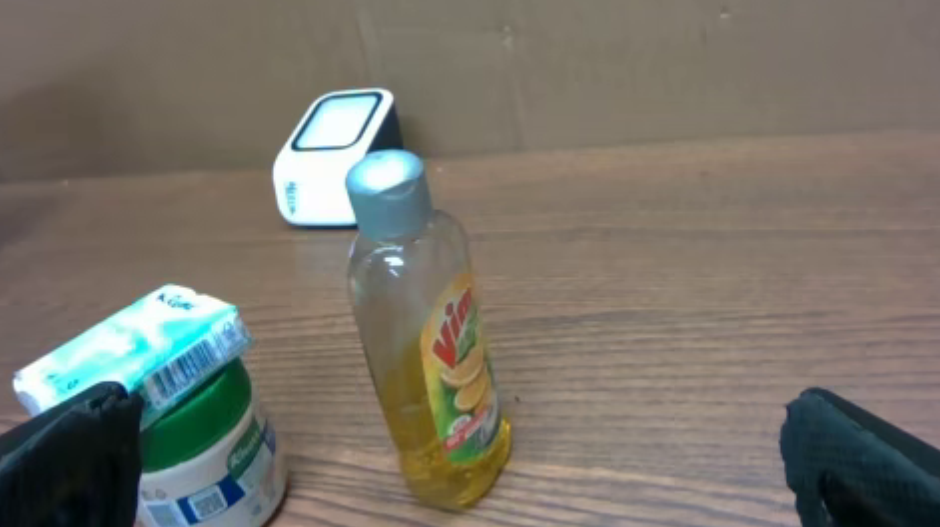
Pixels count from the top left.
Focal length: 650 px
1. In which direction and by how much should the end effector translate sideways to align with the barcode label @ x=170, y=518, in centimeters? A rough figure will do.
Approximately 13 cm left.
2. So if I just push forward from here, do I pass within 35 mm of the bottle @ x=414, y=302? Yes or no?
no
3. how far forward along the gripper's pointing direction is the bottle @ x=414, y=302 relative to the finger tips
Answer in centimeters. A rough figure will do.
Estimated 14 cm.
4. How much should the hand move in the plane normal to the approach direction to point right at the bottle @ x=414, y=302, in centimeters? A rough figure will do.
It's 3 cm left and 8 cm down.
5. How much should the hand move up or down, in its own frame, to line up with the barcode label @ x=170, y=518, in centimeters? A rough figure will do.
Shift 18 cm down.
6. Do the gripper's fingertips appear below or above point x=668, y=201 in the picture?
The gripper's fingertips appear below point x=668, y=201 in the picture.
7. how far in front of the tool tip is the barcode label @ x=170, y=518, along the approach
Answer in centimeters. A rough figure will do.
Something like 12 cm.
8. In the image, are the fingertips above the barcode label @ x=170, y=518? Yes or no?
Yes.
